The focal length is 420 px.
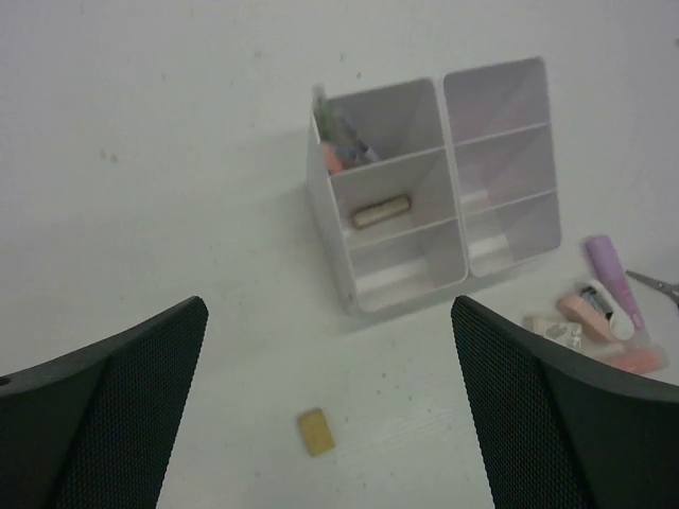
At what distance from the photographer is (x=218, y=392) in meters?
0.35

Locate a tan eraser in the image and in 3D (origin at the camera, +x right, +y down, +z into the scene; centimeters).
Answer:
[382, 210], at (3.5, -4.5, 39.4)

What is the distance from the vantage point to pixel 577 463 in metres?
0.07

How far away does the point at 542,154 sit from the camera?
1.135 feet

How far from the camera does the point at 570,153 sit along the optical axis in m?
0.47

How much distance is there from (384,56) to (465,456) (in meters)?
0.41

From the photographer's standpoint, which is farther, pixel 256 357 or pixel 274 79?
pixel 274 79

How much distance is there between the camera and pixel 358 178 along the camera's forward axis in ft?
1.01

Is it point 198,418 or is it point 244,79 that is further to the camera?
point 244,79

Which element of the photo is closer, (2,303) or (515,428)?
(515,428)

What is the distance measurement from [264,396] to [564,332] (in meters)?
0.29

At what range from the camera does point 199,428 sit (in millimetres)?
343

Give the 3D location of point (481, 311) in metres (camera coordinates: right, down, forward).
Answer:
(0.042, 0.017, 0.128)

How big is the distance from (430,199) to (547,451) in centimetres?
28.8

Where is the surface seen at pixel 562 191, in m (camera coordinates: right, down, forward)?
(0.238, -0.073, 0.452)

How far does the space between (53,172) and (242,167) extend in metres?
0.17

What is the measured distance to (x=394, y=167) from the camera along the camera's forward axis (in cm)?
31.1

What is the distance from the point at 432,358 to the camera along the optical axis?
0.39 metres
